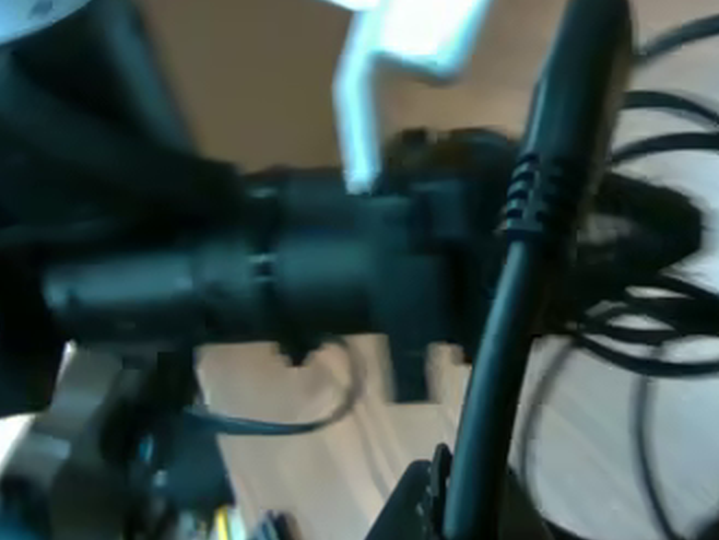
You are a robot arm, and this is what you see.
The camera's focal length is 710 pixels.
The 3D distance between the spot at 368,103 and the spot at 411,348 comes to 7.0 centimetres.
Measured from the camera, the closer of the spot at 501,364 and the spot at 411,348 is the spot at 501,364.
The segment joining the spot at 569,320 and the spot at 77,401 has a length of 267.5 centimetres.
